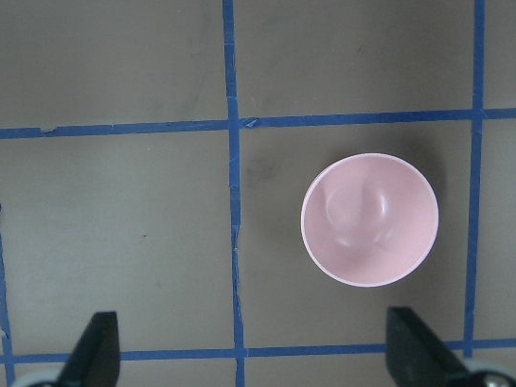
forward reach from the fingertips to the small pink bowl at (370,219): 10.8 in
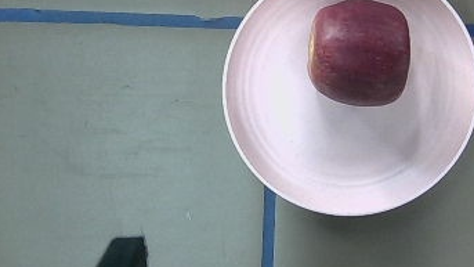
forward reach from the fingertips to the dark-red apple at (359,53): 11.1 in
